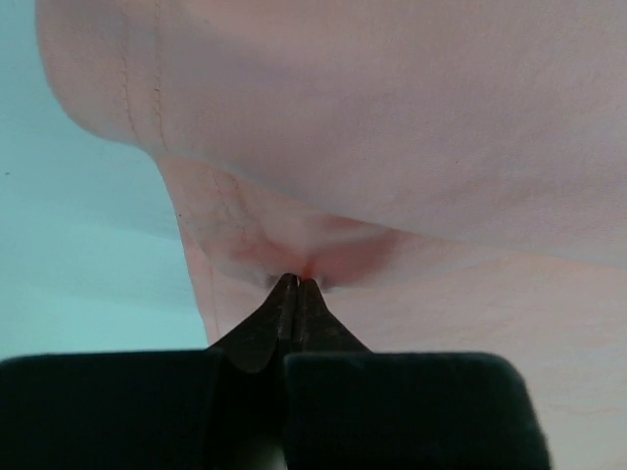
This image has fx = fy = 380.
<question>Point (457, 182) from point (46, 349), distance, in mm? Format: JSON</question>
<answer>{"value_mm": 211}</answer>
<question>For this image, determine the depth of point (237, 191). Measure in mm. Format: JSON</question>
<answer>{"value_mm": 138}</answer>
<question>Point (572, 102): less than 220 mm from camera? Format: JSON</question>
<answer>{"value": true}</answer>
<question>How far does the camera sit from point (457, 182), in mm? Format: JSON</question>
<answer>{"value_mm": 131}</answer>
